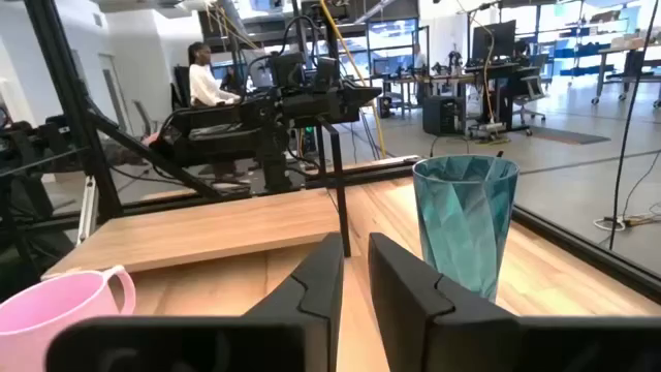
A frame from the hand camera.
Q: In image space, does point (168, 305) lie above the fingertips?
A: no
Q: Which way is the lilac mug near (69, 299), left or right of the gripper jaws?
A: left
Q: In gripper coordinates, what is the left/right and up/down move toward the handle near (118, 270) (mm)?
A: left: 234 millimetres, then down: 150 millimetres
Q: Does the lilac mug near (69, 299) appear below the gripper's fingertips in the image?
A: yes
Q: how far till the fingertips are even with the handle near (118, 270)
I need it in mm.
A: 205 millimetres
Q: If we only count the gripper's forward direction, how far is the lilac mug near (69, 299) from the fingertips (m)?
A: 0.174 metres
